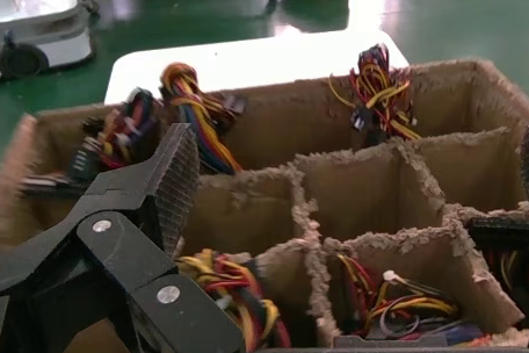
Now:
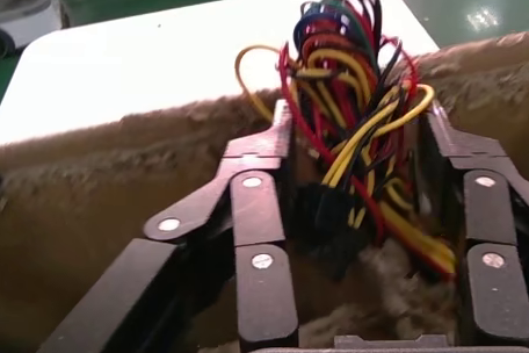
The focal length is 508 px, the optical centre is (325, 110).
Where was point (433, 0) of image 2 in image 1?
[421, 52]
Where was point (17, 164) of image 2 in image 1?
[253, 95]
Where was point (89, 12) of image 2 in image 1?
[114, 40]
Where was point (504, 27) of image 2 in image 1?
hidden
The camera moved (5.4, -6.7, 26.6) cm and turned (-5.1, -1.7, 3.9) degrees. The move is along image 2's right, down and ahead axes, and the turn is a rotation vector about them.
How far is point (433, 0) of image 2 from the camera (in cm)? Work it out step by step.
Same point in image 1: (421, 52)
Lens distortion: small
Corrected for the turn = (421, 52) rotated by (5.1, 1.7, -3.9) degrees = (432, -2)
Shift in y = -2 - 0 = -2 px, too small to triangulate
Depth by eye ≈ 236.1 cm
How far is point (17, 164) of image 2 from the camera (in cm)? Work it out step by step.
Same point in image 1: (253, 95)
Lens distortion: small
Corrected for the turn = (253, 95) rotated by (5.1, 1.7, -3.9) degrees = (266, 54)
Shift in x = 266 - 17 = 249 px
Pixels from centre = 266 - 325 = -59 px
Depth = (focal length · move right - pixels from centre · move ahead) / shift = (508 · 5.4 - (-59) · 26.6) / 249 = (2743.2 - (-1569.4)) / 249 = 4312.6 / 249 = 17.3 cm
